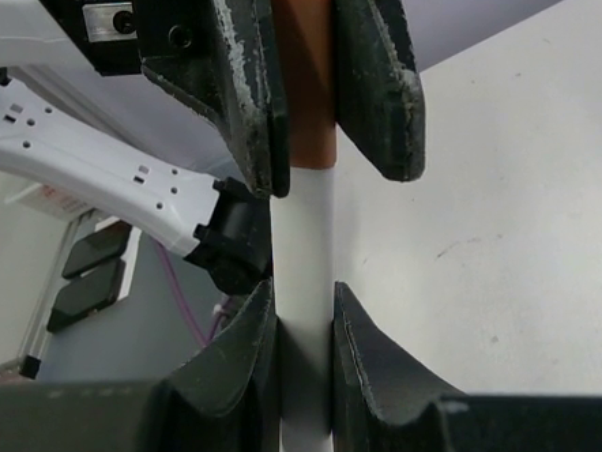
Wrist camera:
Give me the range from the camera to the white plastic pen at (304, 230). Around 10.1 centimeters.
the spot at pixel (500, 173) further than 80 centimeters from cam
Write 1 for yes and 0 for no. 0
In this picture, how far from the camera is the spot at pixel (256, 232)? Around 46.7 centimeters.
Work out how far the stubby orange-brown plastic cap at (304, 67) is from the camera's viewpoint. Around 7.8 centimeters.
